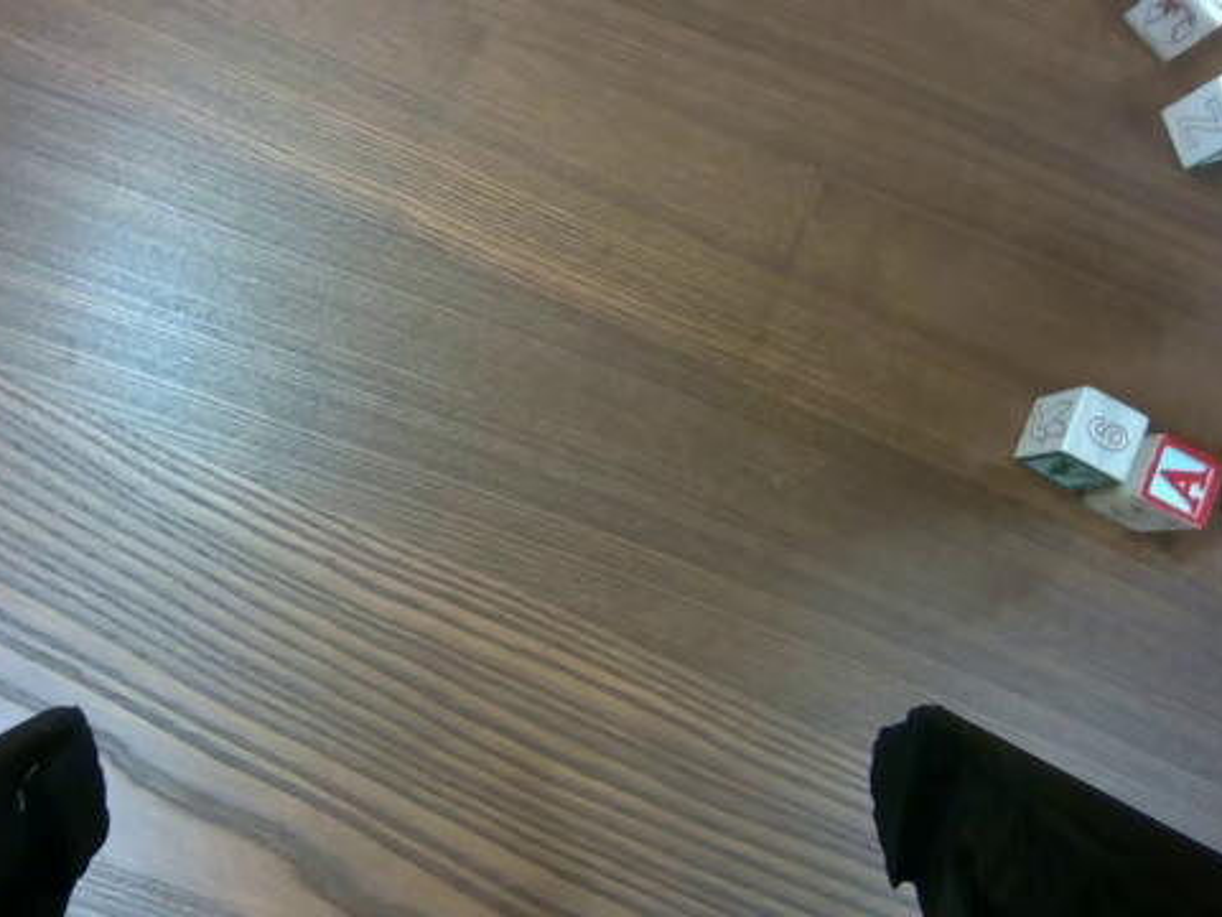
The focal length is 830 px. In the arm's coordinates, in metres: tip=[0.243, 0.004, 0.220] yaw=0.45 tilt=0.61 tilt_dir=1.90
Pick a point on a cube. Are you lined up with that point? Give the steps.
Cube: at (1085, 429)
Going straight down, the gripper lands at: (448, 634)
Gap right in the image ~ 0.253 m
Gap up in the image ~ 0.082 m
Image right, in the arm's axes = (cos(yaw), sin(yaw)) = (cos(0.45), sin(0.45)) = (0.900, 0.435)
Image up, in the arm's axes = (-sin(yaw), cos(yaw)) = (-0.435, 0.900)
Move = gap right * image right + gap up * image up = 0.253 * (0.900, 0.435) + 0.082 * (-0.435, 0.900) = (0.192, 0.184) m
New position = tip + move = (0.243, 0.004) + (0.192, 0.184) = (0.435, 0.188) m
Length of the move = sqrt(0.192**2 + 0.184**2) = 0.266 m
Lined up (within 0.02 m)? 0.266 >= 0.02, so no
